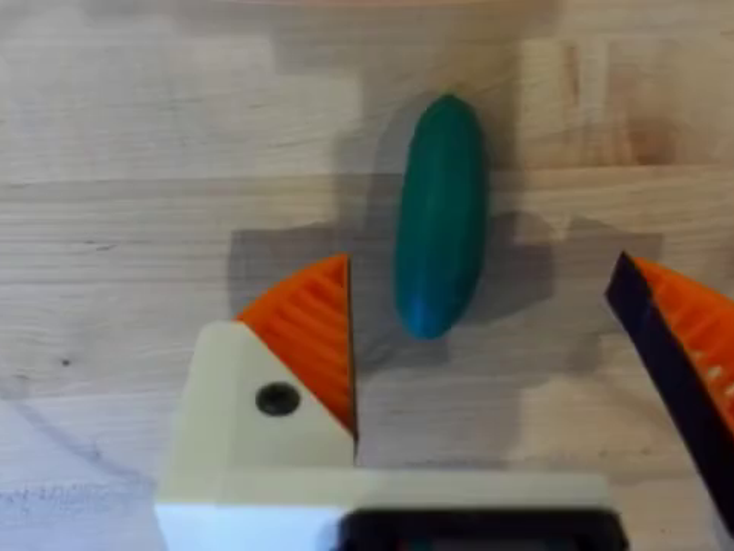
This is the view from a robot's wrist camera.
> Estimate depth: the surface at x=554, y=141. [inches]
That's 8.5 in.
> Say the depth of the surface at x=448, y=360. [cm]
Depth: 23.7 cm.
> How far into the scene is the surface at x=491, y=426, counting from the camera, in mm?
The camera is 256 mm from the surface at x=491, y=426.
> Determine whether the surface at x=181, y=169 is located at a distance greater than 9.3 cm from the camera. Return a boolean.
True
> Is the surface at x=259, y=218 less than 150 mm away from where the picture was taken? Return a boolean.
False
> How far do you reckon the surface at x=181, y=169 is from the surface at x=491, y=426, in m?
0.173 m or so.
